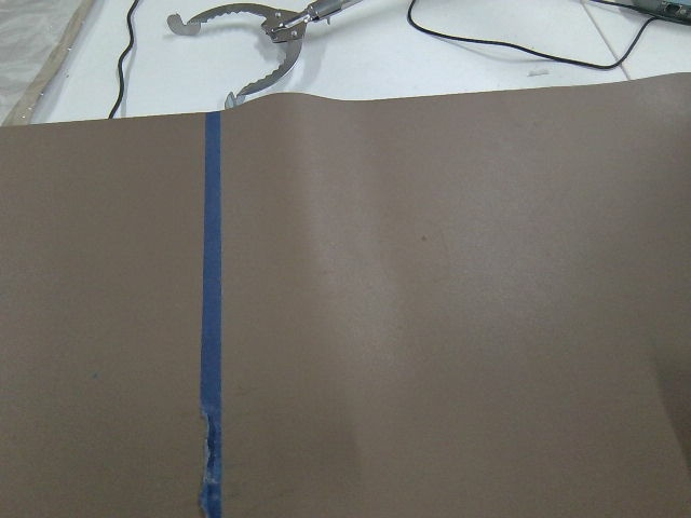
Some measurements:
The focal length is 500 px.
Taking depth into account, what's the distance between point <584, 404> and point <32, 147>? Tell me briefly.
About 0.355m, straight-line.
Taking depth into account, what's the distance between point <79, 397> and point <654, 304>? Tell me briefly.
About 0.301m, straight-line.
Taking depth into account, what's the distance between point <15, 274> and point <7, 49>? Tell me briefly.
About 0.368m, straight-line.
